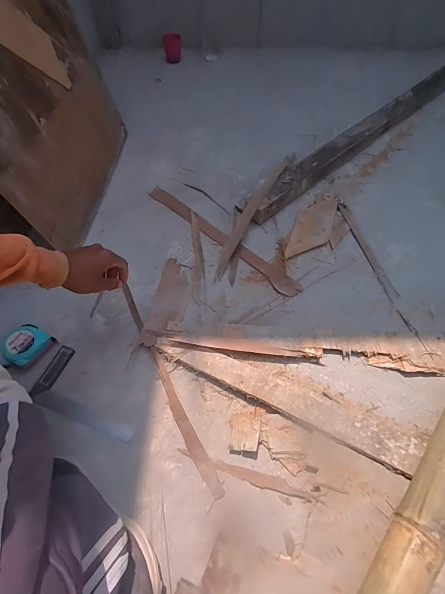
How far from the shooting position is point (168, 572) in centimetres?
44.3

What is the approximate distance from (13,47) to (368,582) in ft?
3.458

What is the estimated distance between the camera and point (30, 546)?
23.8 cm

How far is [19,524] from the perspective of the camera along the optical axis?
244 mm

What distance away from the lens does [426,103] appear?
112.7cm

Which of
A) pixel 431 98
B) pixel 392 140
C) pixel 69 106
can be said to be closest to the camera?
pixel 69 106

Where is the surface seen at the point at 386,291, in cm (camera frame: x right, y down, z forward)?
(39.0, -1.2, 70.5)

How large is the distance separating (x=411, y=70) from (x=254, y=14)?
77.6 centimetres

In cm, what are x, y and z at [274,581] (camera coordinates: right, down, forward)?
(7.3, 40.3, 42.1)

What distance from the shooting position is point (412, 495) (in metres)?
0.420

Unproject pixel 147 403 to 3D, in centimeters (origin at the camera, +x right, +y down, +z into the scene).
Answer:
(-14.3, 20.4, 56.9)

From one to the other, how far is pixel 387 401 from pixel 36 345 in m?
0.697

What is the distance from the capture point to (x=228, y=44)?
4.632ft

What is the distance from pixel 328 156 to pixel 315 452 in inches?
31.41

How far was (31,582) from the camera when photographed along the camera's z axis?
215 millimetres

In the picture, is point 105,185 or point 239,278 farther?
point 105,185

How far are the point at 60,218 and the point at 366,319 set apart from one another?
0.734m

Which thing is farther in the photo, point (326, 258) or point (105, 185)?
point (105, 185)

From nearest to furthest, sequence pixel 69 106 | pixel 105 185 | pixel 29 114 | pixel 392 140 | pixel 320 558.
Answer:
pixel 320 558 < pixel 29 114 < pixel 69 106 < pixel 105 185 < pixel 392 140

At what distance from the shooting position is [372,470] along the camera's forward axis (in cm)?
49.7

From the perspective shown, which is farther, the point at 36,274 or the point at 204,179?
the point at 204,179

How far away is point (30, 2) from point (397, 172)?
103.0 centimetres

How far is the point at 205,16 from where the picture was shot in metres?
1.373
